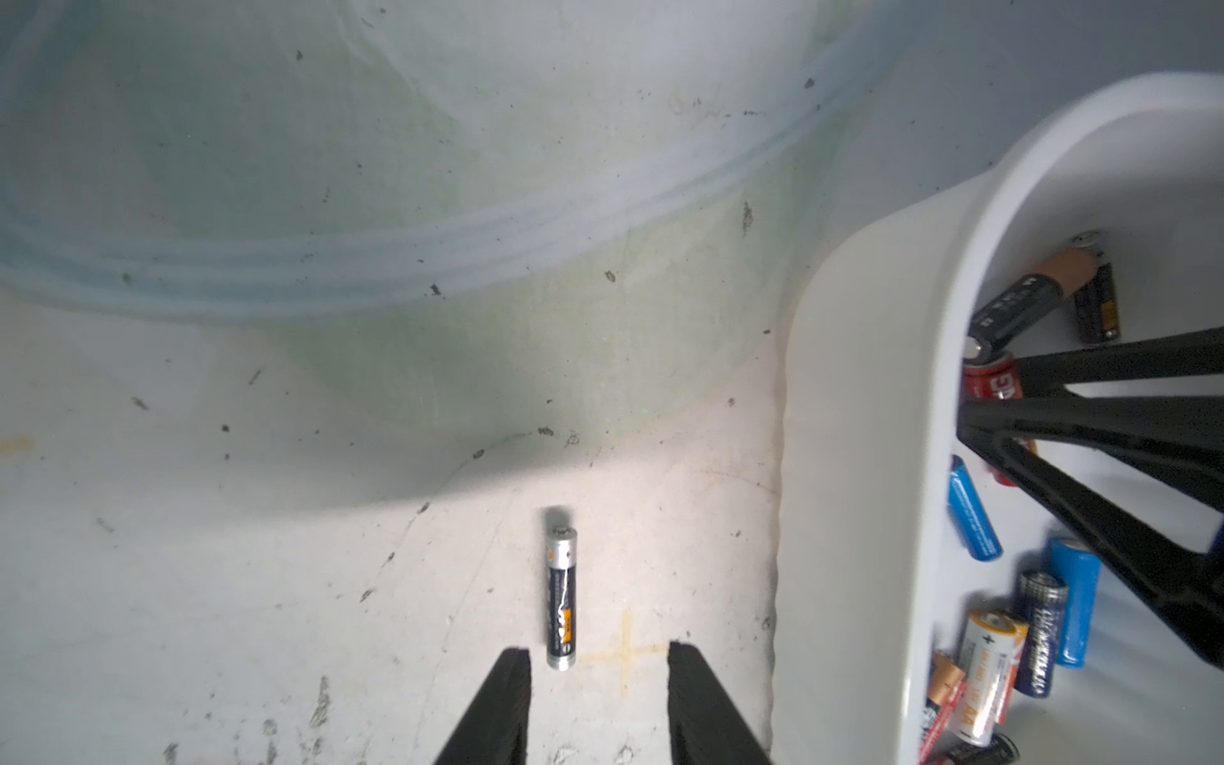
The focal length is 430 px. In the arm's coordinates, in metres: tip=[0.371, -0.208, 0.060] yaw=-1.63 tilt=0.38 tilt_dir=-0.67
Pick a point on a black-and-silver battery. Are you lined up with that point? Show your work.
Black-and-silver battery: pixel (561, 599)
Going straight down, the gripper lands at: (573, 558)
Gap right in the picture ≈ -0.004 m
Gap up in the picture ≈ -0.012 m
Picture right, in the arm's axes = (cos(yaw), sin(yaw)) = (cos(-1.63), sin(-1.63)) = (-0.059, -0.998)
Picture up, in the arm's axes = (-sin(yaw), cos(yaw)) = (0.998, -0.059)
Move = gap right * picture right + gap up * picture up = -0.004 * (-0.059, -0.998) + (-0.012) * (0.998, -0.059) = (-0.012, 0.005) m
Goal = tip + move = (0.371, -0.208) + (-0.012, 0.005) = (0.359, -0.203) m
Length of the move = sqrt((-0.012)^2 + 0.005^2) = 0.013 m
Lined up (within 0.02 m)? 0.013 < 0.02, so yes
